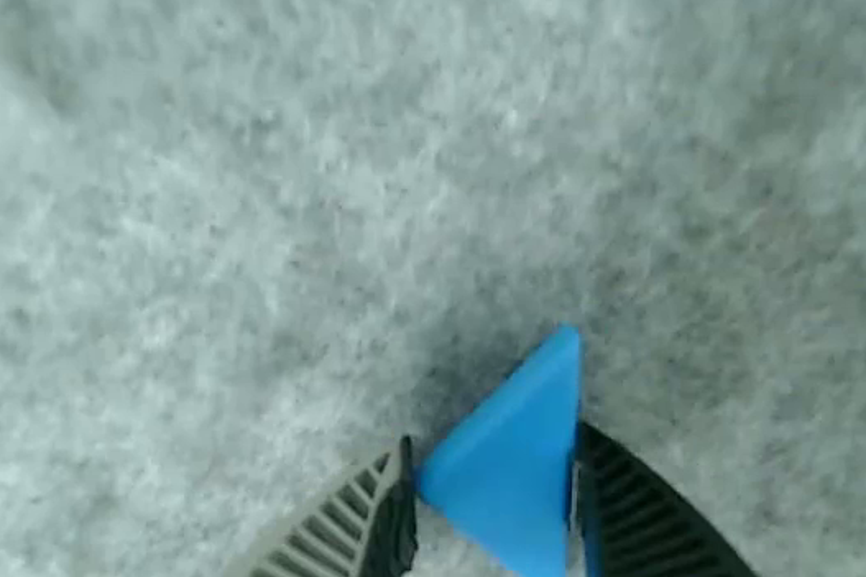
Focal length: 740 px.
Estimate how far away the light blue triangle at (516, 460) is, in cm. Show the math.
Physical size: about 2.3 cm
Endpoints: (428, 454), (572, 465)
Apparent size = sqrt((572 - 428)^2 + (465 - 454)^2) = 144 px
Distance from the camera = focal length * physical size / apparent size = 740 * 2.3 / 144 = 11.8 cm
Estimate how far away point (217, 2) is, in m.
0.095
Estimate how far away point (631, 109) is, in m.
0.102
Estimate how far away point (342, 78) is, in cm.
10.0
